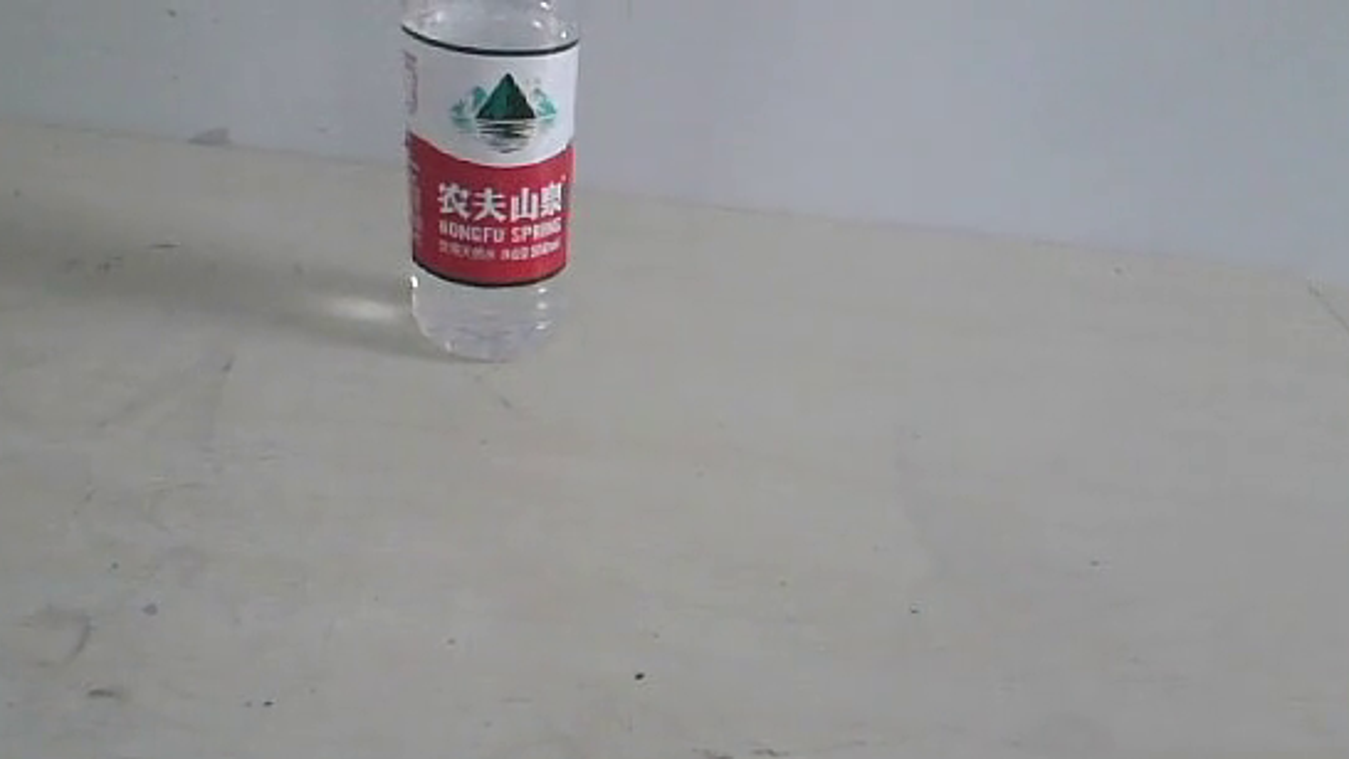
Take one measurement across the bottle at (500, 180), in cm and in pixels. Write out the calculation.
True size ≈ 6.1 cm
Edges: (408, 180), (571, 180)
Size in the image = 571 - 408 = 163 px
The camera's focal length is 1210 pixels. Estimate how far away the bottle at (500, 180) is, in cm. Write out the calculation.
Depth = focal length · true size / size in the image = 1210 · 6.1 / 163 = 45.3 cm
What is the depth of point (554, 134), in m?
0.448
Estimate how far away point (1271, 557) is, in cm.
45.2
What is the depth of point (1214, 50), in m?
0.584
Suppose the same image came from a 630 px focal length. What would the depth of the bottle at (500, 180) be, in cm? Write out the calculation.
Depth = focal length · true size / size in the image = 630 · 6.1 / 163 = 23.6 cm
